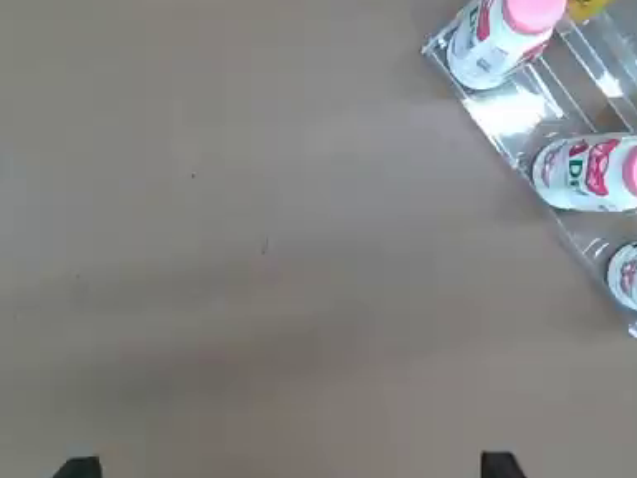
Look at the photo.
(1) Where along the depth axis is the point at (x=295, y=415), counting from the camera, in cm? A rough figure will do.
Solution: 65 cm, roughly.
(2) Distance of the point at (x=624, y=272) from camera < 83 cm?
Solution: Yes.
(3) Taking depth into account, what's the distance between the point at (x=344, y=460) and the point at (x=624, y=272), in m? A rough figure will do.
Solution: About 0.33 m.
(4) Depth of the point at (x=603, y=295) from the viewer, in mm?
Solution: Maybe 617 mm.
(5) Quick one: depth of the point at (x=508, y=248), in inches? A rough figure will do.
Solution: Approximately 24 in.
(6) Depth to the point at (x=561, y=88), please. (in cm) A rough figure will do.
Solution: It's roughly 59 cm from the lens.
